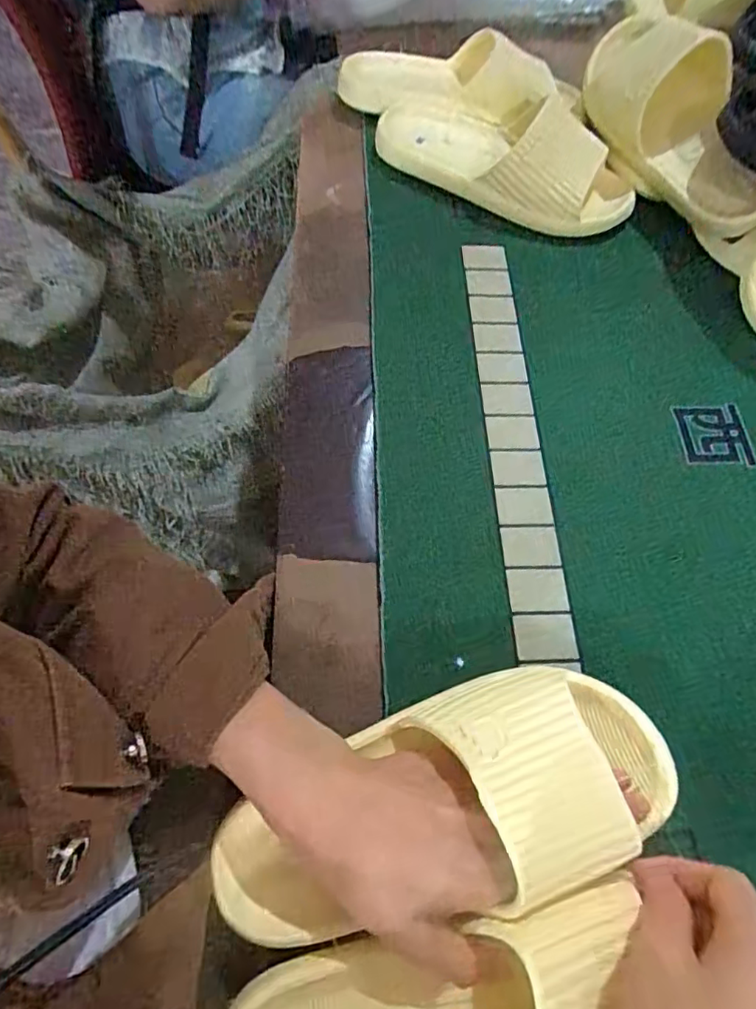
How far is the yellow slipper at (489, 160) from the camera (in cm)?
53.1
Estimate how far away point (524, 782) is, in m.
0.25
